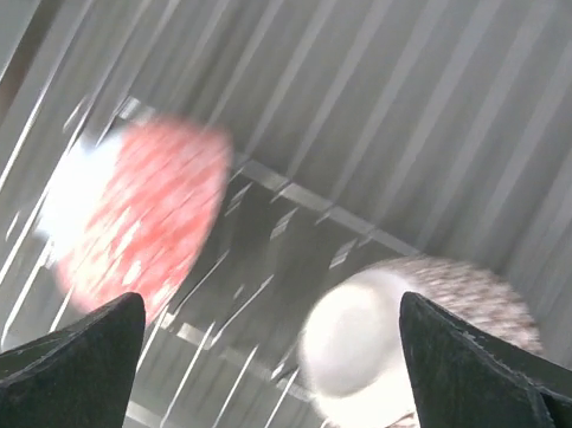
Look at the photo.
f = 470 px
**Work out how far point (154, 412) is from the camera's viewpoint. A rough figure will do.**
about 31 cm

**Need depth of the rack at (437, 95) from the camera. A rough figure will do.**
about 31 cm

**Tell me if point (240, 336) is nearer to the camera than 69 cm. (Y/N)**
Y

